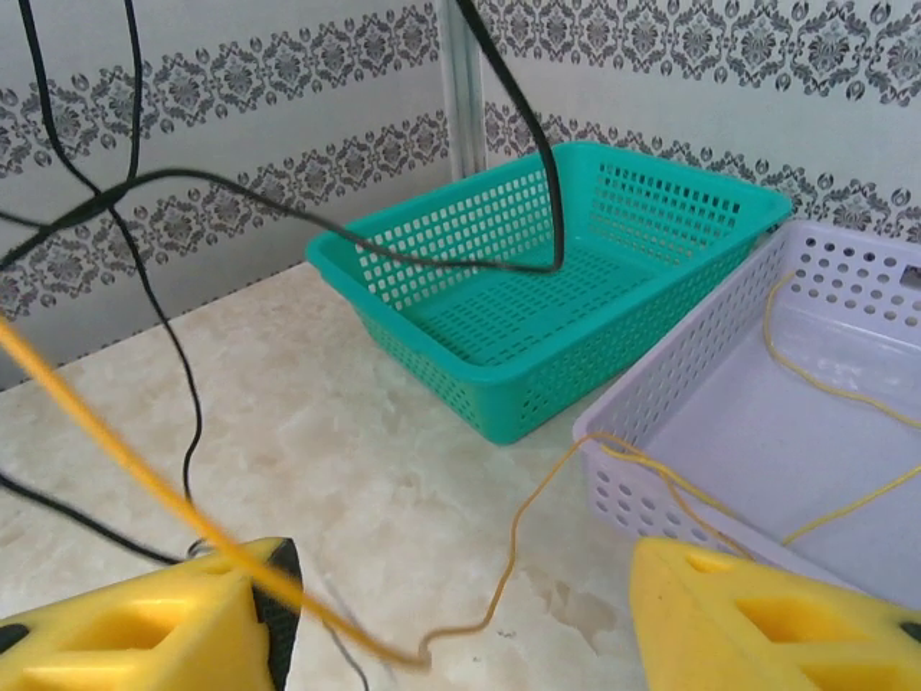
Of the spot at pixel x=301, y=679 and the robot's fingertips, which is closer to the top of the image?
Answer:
the robot's fingertips
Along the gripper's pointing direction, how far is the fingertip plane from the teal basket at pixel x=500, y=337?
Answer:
approx. 0.411 m
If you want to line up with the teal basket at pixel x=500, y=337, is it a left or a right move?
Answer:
right
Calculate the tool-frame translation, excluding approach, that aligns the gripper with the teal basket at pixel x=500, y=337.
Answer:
right: 0.038 m, down: 0.145 m
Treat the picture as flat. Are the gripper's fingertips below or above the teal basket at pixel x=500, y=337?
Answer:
below
